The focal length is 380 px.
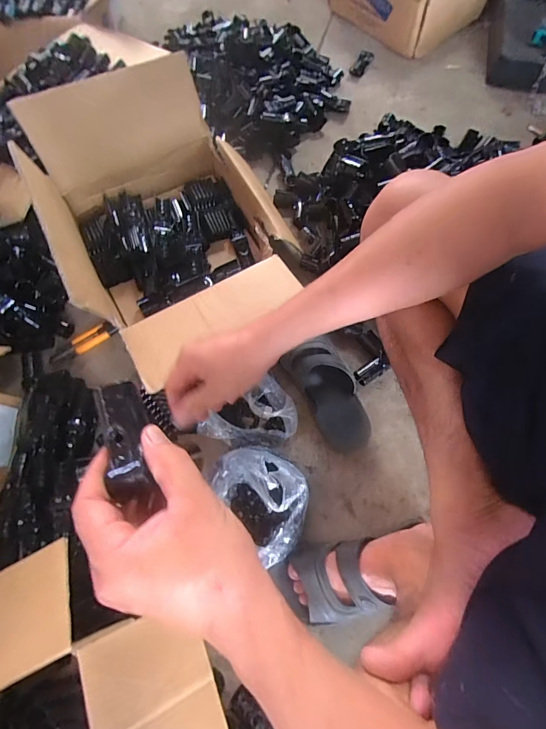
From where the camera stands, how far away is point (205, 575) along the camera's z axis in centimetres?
21.7

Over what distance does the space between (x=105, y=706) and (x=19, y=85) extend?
3.713ft

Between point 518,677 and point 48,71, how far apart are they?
50.15 inches

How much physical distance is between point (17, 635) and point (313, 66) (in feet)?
4.354

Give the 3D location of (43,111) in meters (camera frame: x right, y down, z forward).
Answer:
(-0.394, -0.435, 0.628)

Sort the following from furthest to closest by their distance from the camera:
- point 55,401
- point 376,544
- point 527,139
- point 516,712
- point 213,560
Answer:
point 527,139, point 55,401, point 376,544, point 516,712, point 213,560

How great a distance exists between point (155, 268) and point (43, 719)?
0.677 m

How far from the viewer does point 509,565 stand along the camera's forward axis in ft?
1.173

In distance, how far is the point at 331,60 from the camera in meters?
0.996

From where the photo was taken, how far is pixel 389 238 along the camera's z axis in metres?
0.340

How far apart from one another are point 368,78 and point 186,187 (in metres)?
0.610

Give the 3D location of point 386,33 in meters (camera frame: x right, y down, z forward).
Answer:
(0.319, -0.932, 1.039)

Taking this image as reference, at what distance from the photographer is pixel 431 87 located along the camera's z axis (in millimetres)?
972

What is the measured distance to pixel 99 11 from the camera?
1026 mm

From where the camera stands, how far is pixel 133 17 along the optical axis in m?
1.291

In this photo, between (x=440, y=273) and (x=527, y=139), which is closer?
(x=440, y=273)

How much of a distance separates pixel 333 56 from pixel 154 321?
915 mm

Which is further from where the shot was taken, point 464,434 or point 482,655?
point 464,434

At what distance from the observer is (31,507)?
61.6cm

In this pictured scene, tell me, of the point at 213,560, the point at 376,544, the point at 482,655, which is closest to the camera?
the point at 213,560

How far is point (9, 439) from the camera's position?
67.5 cm

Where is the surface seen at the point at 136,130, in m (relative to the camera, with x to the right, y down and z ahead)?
(-0.265, -0.453, 0.712)

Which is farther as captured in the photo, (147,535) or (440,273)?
(440,273)
